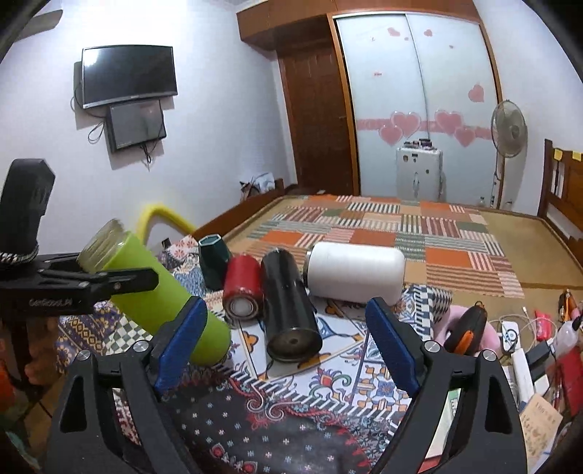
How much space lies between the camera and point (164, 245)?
1.41 metres

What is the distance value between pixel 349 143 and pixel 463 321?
2540 millimetres

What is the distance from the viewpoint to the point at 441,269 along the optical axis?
594 millimetres

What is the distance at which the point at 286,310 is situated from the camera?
24.3cm

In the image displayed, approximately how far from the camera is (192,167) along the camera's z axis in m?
1.56

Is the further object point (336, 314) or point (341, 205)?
point (341, 205)

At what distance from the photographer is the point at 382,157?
185.1 centimetres

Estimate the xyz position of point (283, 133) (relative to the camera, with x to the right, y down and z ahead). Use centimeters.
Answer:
(-2.7, -144.0, 275.9)

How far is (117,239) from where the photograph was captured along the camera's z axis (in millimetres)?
135

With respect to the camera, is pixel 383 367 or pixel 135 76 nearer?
pixel 383 367

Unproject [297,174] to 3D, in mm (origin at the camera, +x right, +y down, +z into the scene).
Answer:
(166, -922, 2990)

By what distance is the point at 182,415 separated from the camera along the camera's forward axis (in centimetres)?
17.5

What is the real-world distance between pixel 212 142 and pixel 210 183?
0.36 metres

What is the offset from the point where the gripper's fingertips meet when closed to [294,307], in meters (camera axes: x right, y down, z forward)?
(0.009, 0.037, 0.117)

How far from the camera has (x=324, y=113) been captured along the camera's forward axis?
7.821 feet

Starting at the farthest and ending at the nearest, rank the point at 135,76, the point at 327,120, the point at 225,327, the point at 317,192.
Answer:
the point at 317,192 > the point at 327,120 > the point at 135,76 > the point at 225,327

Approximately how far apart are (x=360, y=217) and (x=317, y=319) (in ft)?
2.79

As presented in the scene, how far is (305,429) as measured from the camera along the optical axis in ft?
0.53

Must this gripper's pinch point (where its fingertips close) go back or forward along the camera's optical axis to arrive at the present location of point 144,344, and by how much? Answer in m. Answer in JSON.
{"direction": "back", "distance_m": 0.059}

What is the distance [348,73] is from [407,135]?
0.78 metres

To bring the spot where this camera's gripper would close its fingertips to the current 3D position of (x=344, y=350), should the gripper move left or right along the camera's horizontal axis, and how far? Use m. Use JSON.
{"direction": "right", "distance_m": 0.071}

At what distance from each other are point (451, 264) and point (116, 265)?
83.2cm

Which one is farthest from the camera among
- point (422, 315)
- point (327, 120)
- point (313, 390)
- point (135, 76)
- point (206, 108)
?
point (327, 120)

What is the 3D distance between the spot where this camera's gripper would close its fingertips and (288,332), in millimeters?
103

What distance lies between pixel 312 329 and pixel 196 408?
16.3 cm

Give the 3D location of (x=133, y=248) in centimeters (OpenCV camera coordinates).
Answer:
(-11.7, 0.5, 14.5)

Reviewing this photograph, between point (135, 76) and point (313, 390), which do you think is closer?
point (313, 390)
